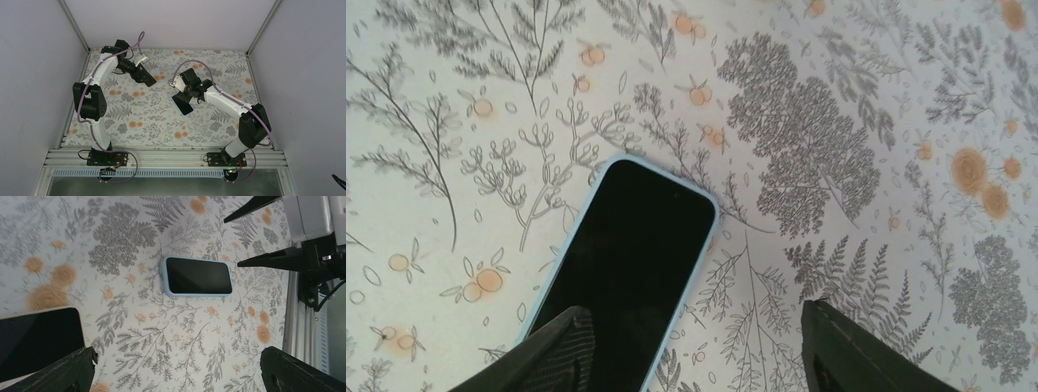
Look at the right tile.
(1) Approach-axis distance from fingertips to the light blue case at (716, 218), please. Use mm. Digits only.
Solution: 118
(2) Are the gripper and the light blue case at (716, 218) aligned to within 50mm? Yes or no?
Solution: yes
